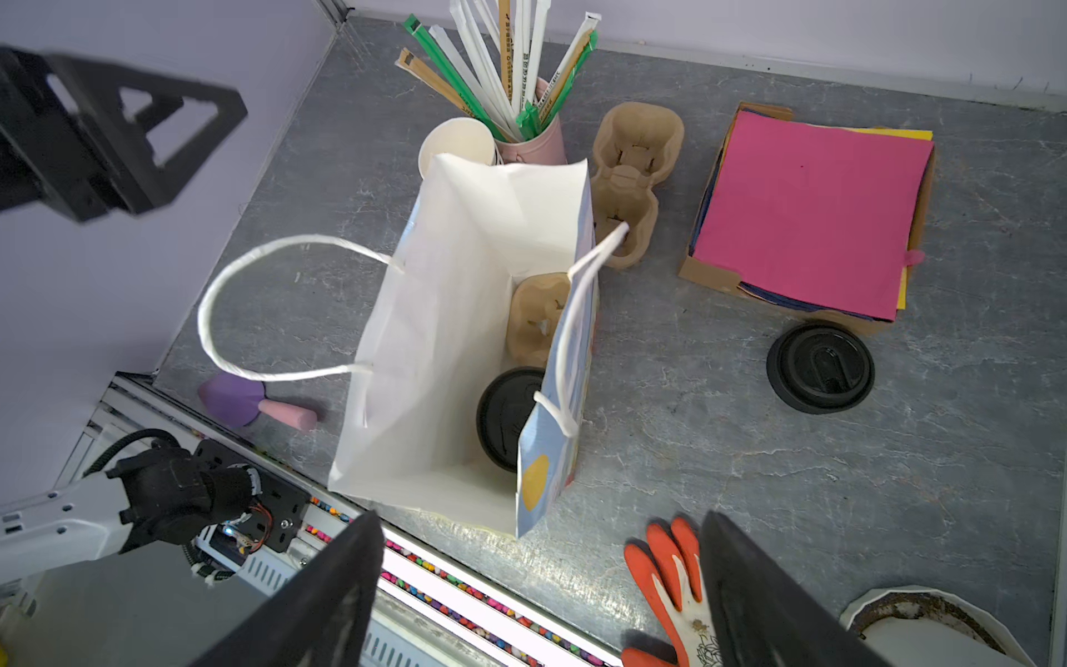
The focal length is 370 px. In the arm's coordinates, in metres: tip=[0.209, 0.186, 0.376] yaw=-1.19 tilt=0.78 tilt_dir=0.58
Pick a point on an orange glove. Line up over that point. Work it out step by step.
Orange glove: at (668, 577)
Where the gripper would land: (595, 463)
Offset right in the picture ~ 0.071 m
Offset up in the picture ~ -0.104 m
Picture right, in the arm's axes = (cos(yaw), sin(yaw)) = (cos(-1.19), sin(-1.19)) = (0.372, -0.928)
Picture up, in the arm's axes = (-sin(yaw), cos(yaw)) = (0.928, 0.372)
Move = offset right * picture right + offset up * picture up = 0.071 * (0.372, -0.928) + (-0.104) * (0.928, 0.372) = (-0.070, -0.105) m
Target = tip + move = (0.209, 0.186) + (-0.070, -0.105) = (0.139, 0.081) m
Length of the move = sqrt((-0.070)**2 + (-0.105)**2) = 0.126 m
Already lined up (within 0.02 m)? 0.126 >= 0.02, so no
